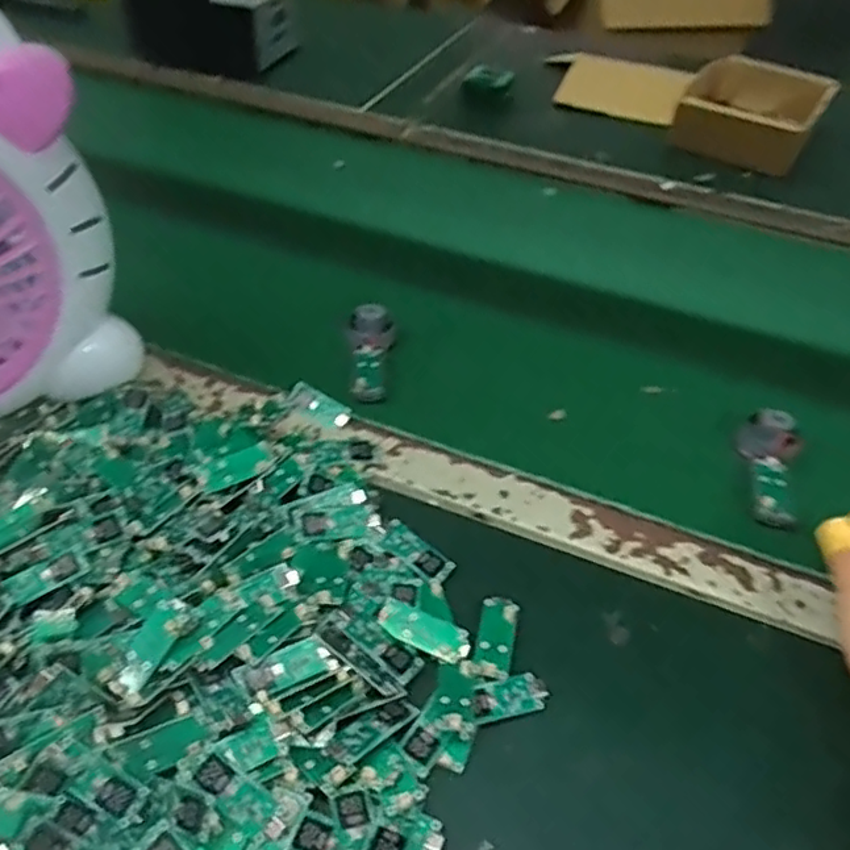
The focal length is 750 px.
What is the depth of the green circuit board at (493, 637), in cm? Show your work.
Endpoints: (509, 599), (481, 677)
True size ≈ 4.6 cm
Size in pixels = √((509 − 481)² + (677 − 599)²) = 83 px
Depth = focal length × true size / size in pixels = 750 × 4.6 / 83 = 41.6 cm
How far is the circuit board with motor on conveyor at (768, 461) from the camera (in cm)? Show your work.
Endpoints: (771, 408), (763, 524)
True size ≈ 7.8 cm
Size in pixels = √((771 − 763)² + (524 − 408)²) = 116 px
Depth = focal length × true size / size in pixels = 750 × 7.8 / 116 = 50.4 cm
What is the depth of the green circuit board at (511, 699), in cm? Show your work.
Endpoints: (473, 708), (547, 690)
True size ≈ 4.0 cm
Size in pixels = √((547 − 473)² + (708 − 690)²) = 76 px
Depth = focal length × true size / size in pixels = 750 × 4.0 / 76 = 39.5 cm
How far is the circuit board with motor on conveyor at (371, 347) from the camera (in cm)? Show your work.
Endpoints: (371, 303), (371, 403)
True size ≈ 7.7 cm
Size in pixels = 403 − 303 = 100 px
Depth = focal length × true size / size in pixels = 750 × 7.7 / 100 = 57.8 cm
